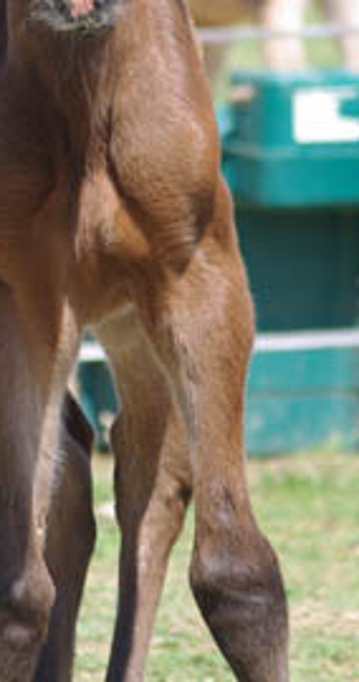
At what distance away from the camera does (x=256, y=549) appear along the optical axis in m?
6.74

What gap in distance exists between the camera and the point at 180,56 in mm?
6923

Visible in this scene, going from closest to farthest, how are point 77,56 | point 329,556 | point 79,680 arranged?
point 77,56, point 79,680, point 329,556

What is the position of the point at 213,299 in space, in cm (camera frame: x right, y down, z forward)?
(5, -6, 669)

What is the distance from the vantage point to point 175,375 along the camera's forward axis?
6724 millimetres

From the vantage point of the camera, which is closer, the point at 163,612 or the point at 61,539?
the point at 61,539

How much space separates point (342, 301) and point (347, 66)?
13.1 feet

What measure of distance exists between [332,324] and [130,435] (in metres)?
6.65

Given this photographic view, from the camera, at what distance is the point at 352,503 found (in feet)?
42.0

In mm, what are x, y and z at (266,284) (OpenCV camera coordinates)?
(257, -168, 14059)

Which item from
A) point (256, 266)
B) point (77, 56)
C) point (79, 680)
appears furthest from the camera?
point (256, 266)

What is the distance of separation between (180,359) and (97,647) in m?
3.90

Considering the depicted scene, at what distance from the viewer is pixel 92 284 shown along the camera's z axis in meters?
6.74

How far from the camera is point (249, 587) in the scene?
673 centimetres

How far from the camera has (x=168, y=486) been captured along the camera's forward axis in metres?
7.58

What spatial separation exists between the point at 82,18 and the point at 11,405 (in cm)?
114

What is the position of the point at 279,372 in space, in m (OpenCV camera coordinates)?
(0.29, 0.09, 13.82)

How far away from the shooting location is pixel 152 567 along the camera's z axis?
7.52 m

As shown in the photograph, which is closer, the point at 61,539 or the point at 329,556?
the point at 61,539

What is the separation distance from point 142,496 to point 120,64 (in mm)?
1078

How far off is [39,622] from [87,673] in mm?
3345

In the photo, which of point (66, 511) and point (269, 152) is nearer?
point (66, 511)

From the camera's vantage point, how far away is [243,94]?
45.2 ft
